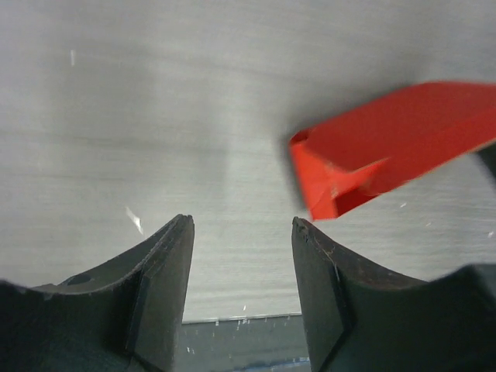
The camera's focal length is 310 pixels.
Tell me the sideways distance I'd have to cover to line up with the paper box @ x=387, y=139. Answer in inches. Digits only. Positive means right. +3.9
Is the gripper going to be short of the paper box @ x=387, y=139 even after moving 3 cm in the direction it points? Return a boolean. True
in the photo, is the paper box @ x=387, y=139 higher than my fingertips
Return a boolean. True
